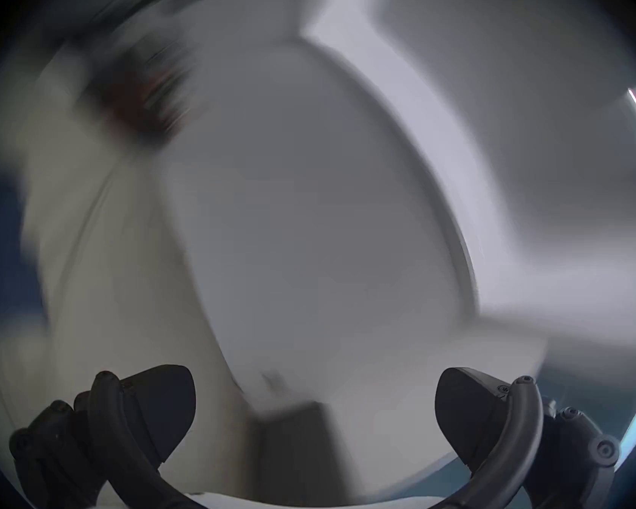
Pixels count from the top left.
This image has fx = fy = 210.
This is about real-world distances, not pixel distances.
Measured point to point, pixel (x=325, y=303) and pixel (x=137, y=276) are 1.06 meters apart.
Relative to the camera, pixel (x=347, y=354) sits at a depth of 1.35 meters.
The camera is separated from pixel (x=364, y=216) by 1.47 meters.
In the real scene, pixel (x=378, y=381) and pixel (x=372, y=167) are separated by 1.62 meters, point to point.
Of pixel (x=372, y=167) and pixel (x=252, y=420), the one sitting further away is pixel (x=372, y=167).
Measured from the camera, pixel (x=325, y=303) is 1.36 meters away.
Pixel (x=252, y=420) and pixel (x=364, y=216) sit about 1.65 meters from each other.
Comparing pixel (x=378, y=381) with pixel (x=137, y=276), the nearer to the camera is pixel (x=137, y=276).
